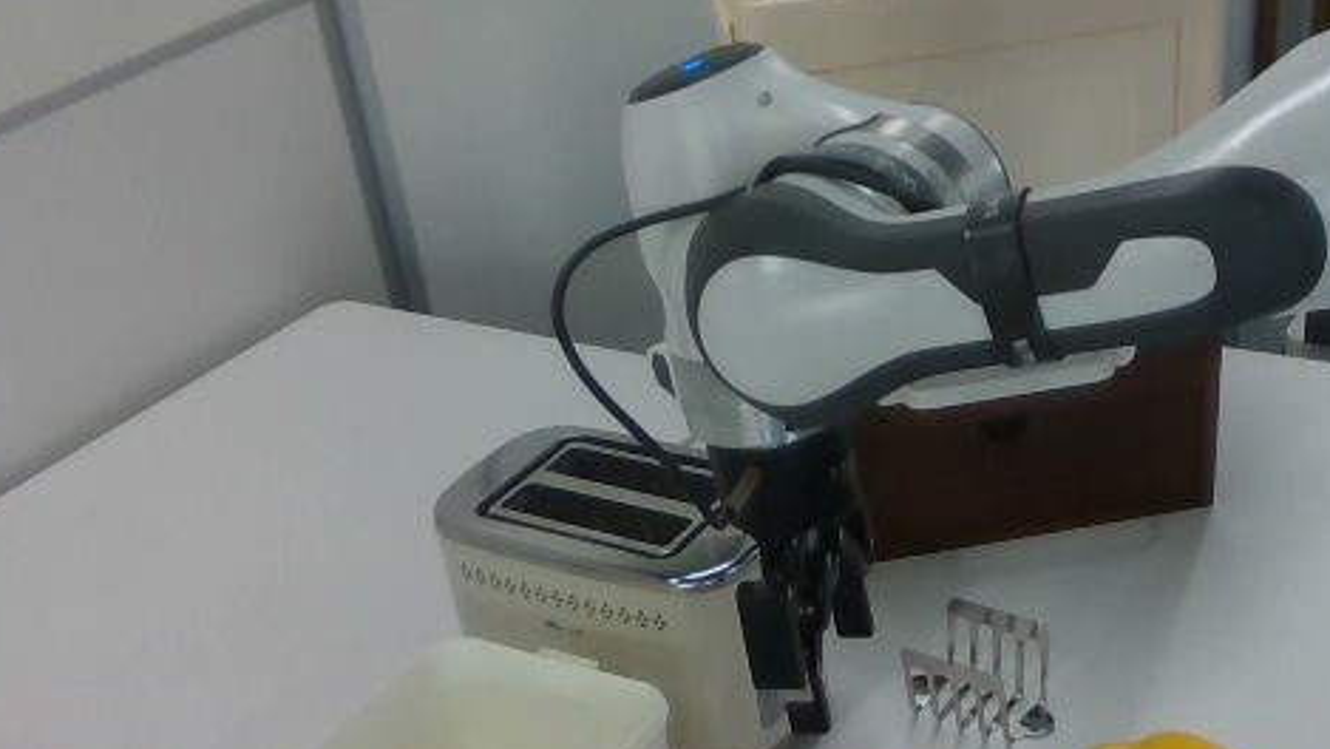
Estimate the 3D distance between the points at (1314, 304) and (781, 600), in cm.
31.4
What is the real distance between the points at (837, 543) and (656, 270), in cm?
18.7
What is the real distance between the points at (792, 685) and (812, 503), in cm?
9.2
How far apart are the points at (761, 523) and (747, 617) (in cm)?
4.8
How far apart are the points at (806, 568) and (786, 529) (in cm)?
2.9
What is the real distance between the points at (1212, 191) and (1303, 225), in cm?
3.4
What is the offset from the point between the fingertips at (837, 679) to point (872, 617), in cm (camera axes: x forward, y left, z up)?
2.6, -2.0, 3.3
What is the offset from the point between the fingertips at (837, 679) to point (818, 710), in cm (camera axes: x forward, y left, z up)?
-5.1, 1.1, -1.2
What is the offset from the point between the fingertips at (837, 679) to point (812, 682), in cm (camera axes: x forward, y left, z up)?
-6.0, 1.4, 0.4
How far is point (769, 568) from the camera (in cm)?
87.6
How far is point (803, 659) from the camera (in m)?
0.88
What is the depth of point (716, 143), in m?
0.76
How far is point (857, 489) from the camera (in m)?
0.88
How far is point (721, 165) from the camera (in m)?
0.77
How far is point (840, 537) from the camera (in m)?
0.91
